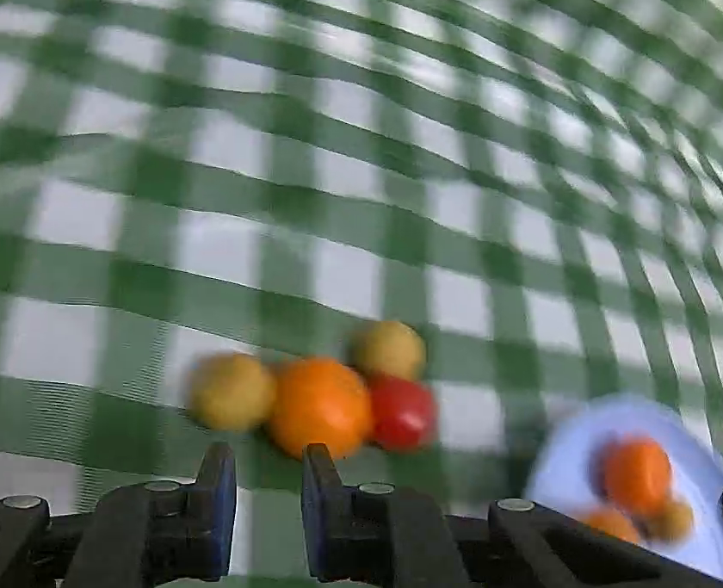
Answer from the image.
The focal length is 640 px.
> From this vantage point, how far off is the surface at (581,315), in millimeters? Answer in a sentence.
The surface at (581,315) lies at roughly 346 mm from the camera.
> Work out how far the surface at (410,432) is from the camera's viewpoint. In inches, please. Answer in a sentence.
The range from the camera to the surface at (410,432) is 9.6 in.
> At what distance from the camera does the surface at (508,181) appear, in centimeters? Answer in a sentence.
In camera coordinates, the surface at (508,181) has a depth of 37.9 cm.
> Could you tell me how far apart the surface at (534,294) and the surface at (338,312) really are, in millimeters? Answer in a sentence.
The Euclidean distance from the surface at (534,294) to the surface at (338,312) measures 120 mm.
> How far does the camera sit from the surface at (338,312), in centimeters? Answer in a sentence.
The depth of the surface at (338,312) is 27.5 cm.
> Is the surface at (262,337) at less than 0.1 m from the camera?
no
